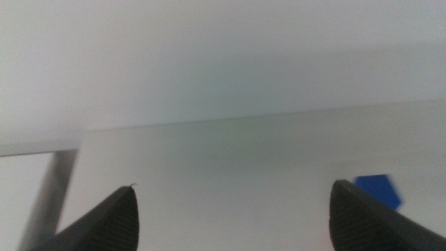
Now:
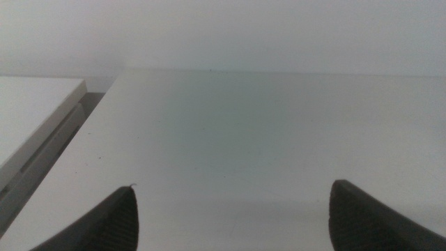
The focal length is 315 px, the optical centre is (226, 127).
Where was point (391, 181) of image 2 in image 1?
[299, 225]
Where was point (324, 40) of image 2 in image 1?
[256, 91]
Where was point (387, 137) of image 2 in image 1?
[301, 182]
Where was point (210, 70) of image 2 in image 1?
[168, 121]
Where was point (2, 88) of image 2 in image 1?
out of view
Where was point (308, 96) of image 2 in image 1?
[247, 143]
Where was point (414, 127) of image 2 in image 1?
[321, 168]
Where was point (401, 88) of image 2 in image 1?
[318, 123]
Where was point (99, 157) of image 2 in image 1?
hidden
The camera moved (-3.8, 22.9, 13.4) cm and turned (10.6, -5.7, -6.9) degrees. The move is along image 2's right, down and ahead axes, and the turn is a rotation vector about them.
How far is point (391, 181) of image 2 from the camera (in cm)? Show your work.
Same point in image 1: (299, 225)
Lens distortion: small
Corrected for the turn = (299, 225) rotated by (-10.6, 5.7, 6.9) degrees = (323, 309)
Shift in y = 309 - 181 = 128 px
Pixels from centre = 309 - 127 = 182 px
Depth = (focal length × move down - pixels from centre × move ahead) / shift = (315 × 22.9 - 182 × 13.4) / 128 = (7213.5 - 2438.8) / 128 = 4774.7 / 128 = 37.3 cm
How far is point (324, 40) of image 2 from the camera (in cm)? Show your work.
Same point in image 1: (256, 91)
Lens distortion: small
Corrected for the turn = (256, 91) rotated by (-10.6, 5.7, 6.9) degrees = (289, 155)
Shift in y = 155 - 40 = 115 px
Pixels from centre = 155 - 127 = 28 px
Depth = (focal length × move down - pixels from centre × move ahead) / shift = (315 × 22.9 - 28 × 13.4) / 115 = (7213.5 - 375.2) / 115 = 6838.3 / 115 = 59.5 cm
